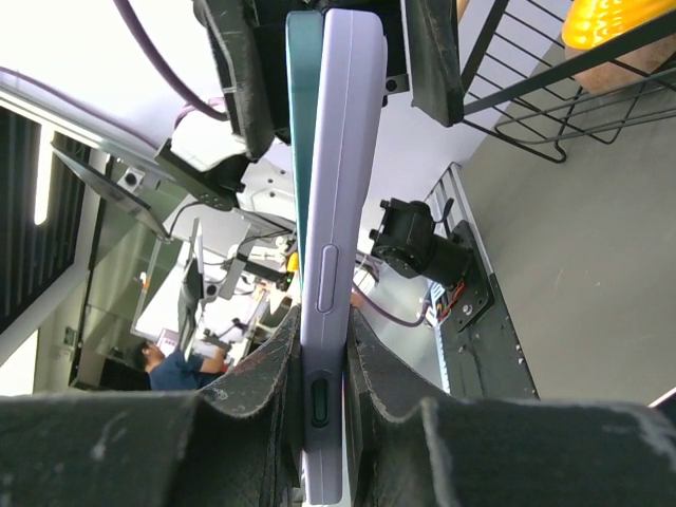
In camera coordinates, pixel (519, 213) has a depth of twenty-one inches.
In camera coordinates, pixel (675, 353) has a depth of eleven inches.
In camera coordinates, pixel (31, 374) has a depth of one hundred sixty-four inches.
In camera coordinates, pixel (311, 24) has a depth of four inches.
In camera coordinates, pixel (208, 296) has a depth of thirty-six inches.
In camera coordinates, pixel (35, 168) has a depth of one hundred thirty-six inches.
